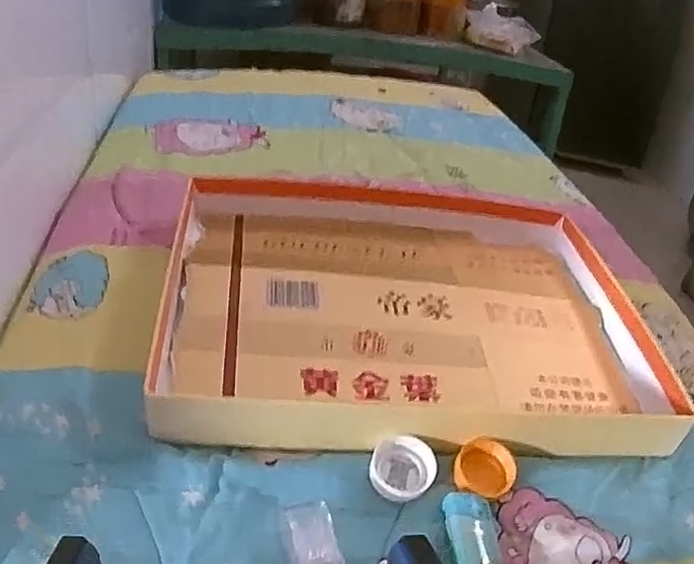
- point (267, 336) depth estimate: 0.35 m.
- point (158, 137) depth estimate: 0.59 m.
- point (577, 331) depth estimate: 0.40 m.
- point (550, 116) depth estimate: 1.22 m.
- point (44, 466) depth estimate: 0.25 m.
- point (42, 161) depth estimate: 0.42 m.
